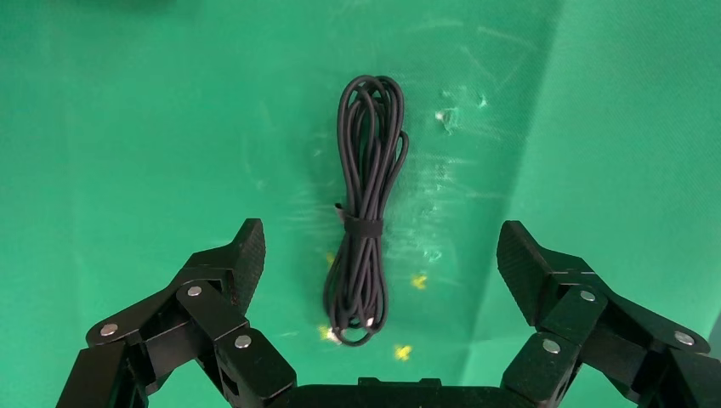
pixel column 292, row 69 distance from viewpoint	26.8 centimeters.
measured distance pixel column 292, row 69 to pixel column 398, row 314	21.2 centimeters.
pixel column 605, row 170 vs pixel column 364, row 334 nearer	Pixel column 605, row 170.
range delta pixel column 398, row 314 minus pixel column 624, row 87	6.4 centimeters.
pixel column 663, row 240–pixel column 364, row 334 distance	24.0 centimeters.
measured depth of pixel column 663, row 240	27.0 centimeters.
